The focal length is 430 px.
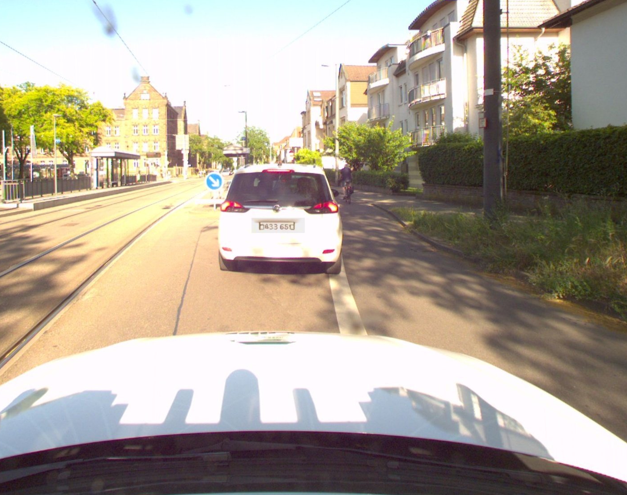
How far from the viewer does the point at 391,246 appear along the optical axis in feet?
30.1

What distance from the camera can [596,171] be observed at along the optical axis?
10631mm

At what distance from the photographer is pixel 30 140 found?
146 ft

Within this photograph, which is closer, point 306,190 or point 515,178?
point 306,190

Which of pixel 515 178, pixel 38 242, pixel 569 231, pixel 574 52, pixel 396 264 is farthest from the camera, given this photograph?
pixel 574 52

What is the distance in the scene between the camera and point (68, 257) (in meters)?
7.51

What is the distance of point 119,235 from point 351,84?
142 ft

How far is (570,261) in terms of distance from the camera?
6110 millimetres

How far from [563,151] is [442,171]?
6395 millimetres

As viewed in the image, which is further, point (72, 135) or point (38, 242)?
point (72, 135)

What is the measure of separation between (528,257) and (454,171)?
1090cm

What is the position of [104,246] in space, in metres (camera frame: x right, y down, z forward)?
(-4.33, 0.00, 8.61)

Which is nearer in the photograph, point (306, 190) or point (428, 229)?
point (306, 190)

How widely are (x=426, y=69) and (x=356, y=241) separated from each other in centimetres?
2251

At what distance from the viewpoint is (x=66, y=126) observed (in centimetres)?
4678

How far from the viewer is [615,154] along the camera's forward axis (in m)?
10.3

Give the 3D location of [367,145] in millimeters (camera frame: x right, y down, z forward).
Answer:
(3530, -6836, 29351)

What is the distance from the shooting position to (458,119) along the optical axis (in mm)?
25138

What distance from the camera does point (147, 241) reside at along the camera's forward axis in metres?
9.12

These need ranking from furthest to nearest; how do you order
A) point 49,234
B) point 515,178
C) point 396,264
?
1. point 515,178
2. point 49,234
3. point 396,264

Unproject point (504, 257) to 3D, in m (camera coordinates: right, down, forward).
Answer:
(2.68, 0.08, 6.84)

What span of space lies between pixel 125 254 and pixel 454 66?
22765 millimetres

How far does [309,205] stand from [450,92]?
22335mm
